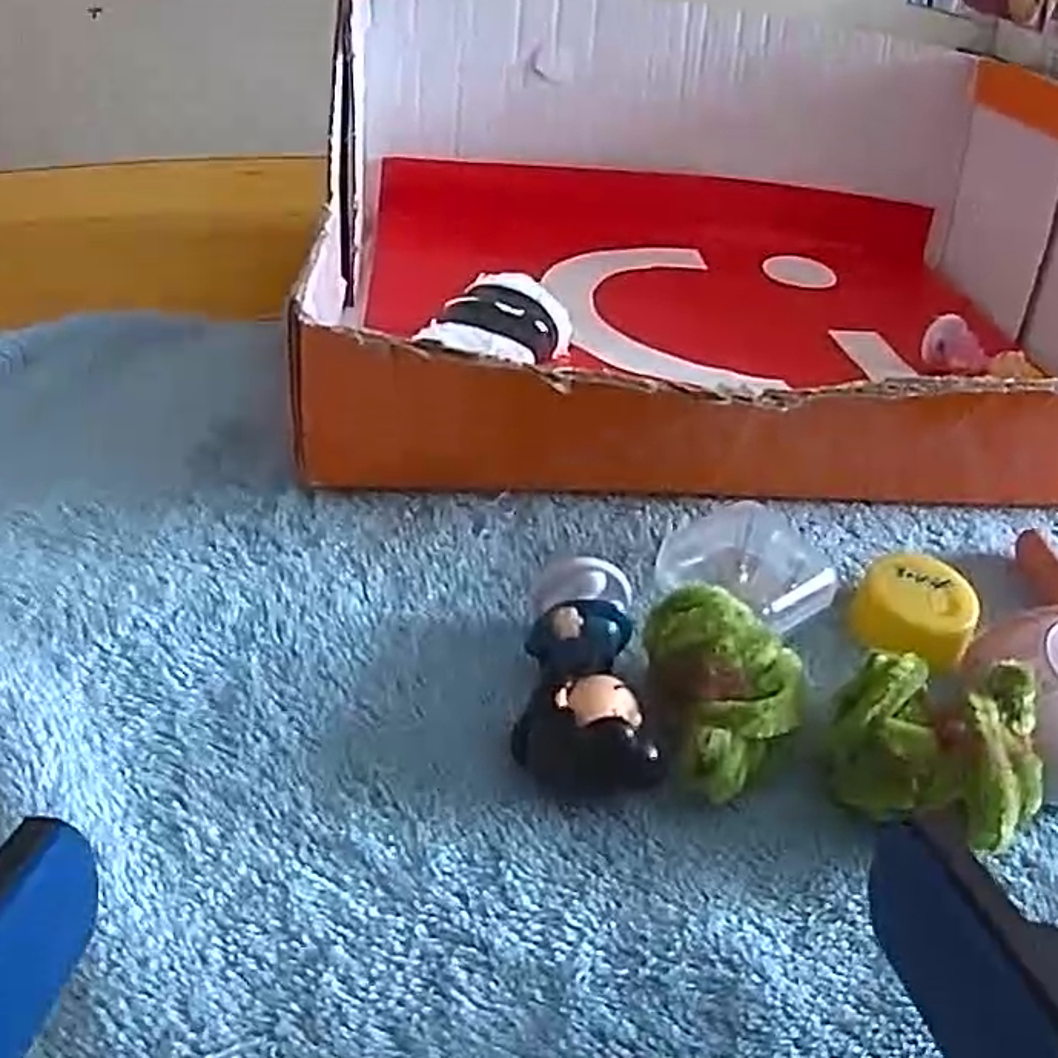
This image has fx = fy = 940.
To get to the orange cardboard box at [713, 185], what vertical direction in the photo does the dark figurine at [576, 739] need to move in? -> up
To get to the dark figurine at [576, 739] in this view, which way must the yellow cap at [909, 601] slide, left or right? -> left
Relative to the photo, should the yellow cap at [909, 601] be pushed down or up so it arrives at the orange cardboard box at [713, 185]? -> up
